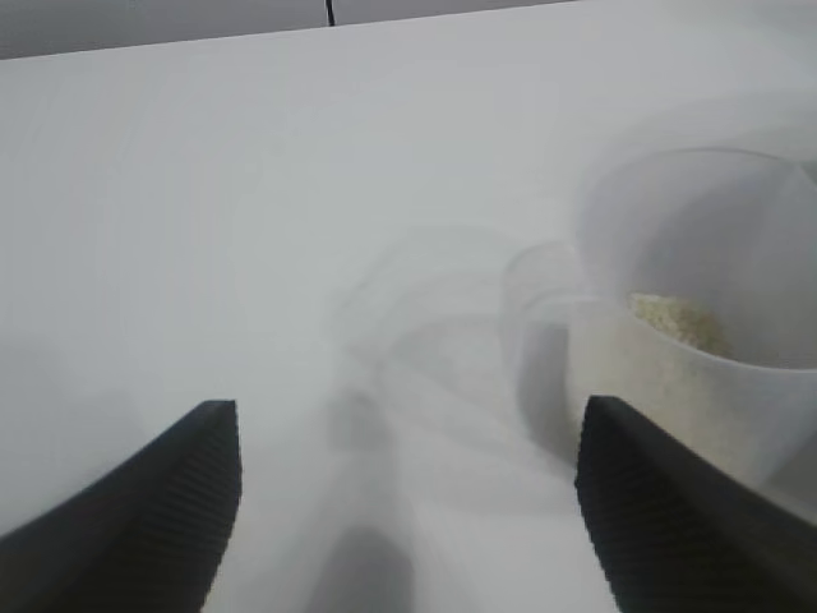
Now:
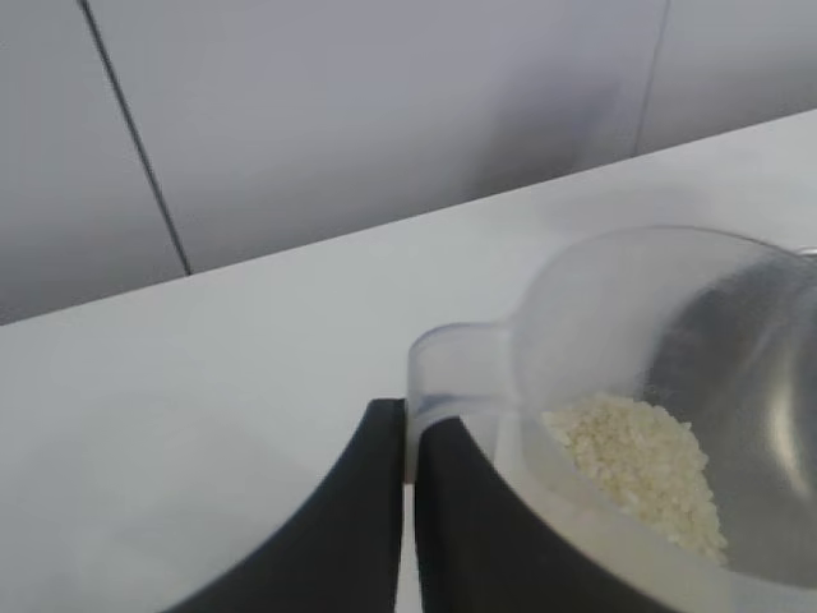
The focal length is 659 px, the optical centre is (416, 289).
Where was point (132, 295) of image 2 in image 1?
[287, 32]
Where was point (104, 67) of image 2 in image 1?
out of view
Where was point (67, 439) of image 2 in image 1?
[206, 135]
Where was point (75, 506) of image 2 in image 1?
[207, 188]
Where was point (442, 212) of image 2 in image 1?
out of view
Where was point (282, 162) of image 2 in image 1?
out of view
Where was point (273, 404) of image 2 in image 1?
[422, 135]
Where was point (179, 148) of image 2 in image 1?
out of view
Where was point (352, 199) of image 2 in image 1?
out of view
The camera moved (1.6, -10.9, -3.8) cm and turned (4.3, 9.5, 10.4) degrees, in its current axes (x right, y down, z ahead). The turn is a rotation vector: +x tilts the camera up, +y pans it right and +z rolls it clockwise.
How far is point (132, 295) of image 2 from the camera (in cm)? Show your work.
In image 1: (287, 32)
Lens distortion: small
With the camera's turn undone = (287, 32) rotated by (-4.3, -9.5, -10.4) degrees = (132, 113)
Shift in y = 113 - 295 = -182 px
Pixels from centre = 113 - 289 = -176 px
Depth = (focal length × move down - pixels from centre × move ahead) / shift = (659 × (-10.9) - (-176) × (-3.8)) / (-182) = (-7183.1 - 668.8) / (-182) = -7851.9 / (-182) = 43.1 cm
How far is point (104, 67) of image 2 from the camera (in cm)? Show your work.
In image 1: out of view, so can't triangulate
Depth ≈ 38.8 cm
